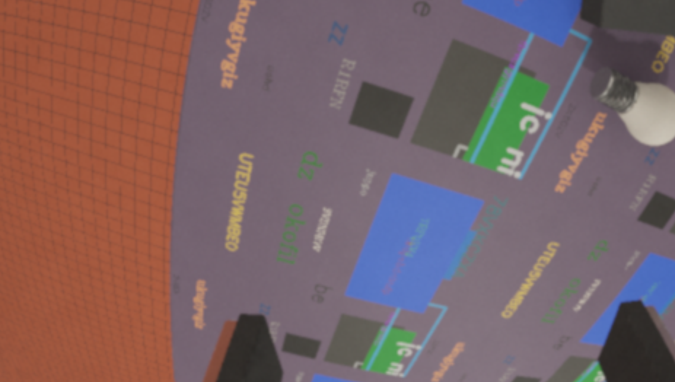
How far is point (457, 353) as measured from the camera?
0.284 metres

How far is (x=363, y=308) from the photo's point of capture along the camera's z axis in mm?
266

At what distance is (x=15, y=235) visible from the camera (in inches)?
56.26

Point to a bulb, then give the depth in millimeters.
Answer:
(639, 105), 158 millimeters

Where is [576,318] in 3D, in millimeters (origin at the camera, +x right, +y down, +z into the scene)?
(161, 88, 260)

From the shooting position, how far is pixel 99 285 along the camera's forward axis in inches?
59.00

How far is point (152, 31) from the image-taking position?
1.004 meters

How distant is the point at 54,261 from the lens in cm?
146.9

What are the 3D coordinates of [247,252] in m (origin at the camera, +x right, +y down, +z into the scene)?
(-0.053, 0.035, 0.251)

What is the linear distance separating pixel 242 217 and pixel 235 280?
49 millimetres

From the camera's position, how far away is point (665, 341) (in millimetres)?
80

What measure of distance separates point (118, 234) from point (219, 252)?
1290mm

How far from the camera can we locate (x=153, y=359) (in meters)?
1.707
